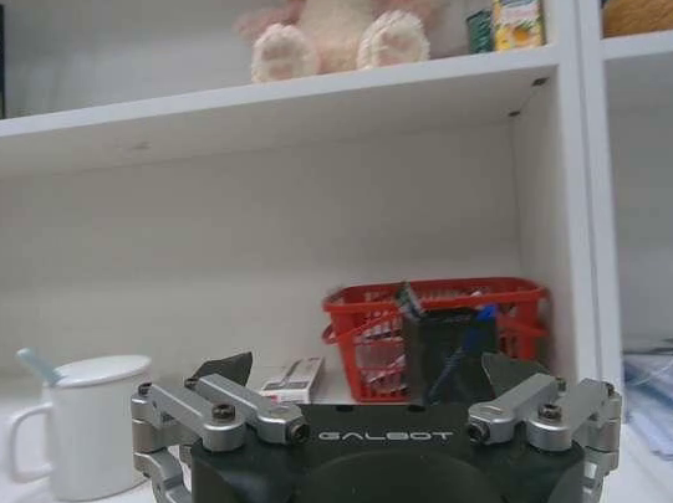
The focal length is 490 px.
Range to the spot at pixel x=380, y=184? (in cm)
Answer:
69.5 centimeters
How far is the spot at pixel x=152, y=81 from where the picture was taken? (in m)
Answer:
0.748 meters
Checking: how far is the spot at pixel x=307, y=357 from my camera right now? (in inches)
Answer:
28.6 inches
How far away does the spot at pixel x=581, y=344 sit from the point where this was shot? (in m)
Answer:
0.437 meters
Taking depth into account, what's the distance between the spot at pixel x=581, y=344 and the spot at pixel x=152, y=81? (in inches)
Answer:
27.0 inches
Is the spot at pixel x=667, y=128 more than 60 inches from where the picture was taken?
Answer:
nope
